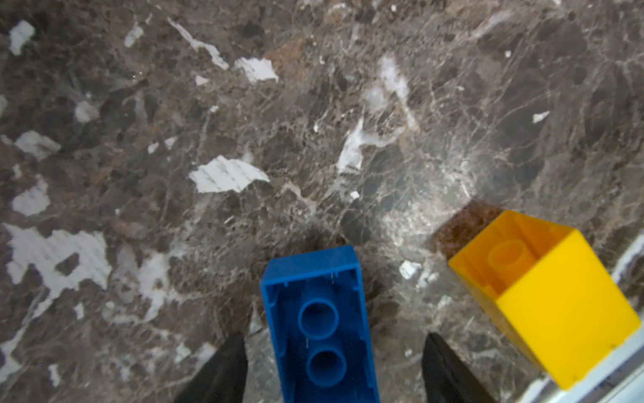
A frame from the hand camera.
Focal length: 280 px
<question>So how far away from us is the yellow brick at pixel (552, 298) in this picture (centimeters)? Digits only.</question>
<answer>8.4</answer>
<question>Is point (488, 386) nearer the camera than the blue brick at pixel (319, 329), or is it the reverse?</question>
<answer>blue brick at pixel (319, 329)</answer>
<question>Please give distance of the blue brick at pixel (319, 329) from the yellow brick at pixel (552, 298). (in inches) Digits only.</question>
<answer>2.8</answer>
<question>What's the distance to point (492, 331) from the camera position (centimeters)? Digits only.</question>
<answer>12.0</answer>
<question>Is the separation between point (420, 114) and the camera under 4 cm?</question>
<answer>No.</answer>
